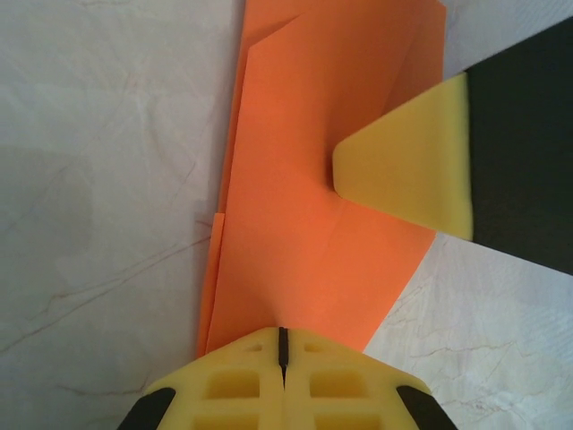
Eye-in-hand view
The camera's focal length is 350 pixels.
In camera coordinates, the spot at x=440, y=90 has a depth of 72 mm.
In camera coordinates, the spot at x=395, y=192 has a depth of 83 mm.
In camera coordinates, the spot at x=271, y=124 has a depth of 92 mm.
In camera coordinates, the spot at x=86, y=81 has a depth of 68 mm.
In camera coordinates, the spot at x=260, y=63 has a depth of 90 mm.
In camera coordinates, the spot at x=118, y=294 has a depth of 73 mm.
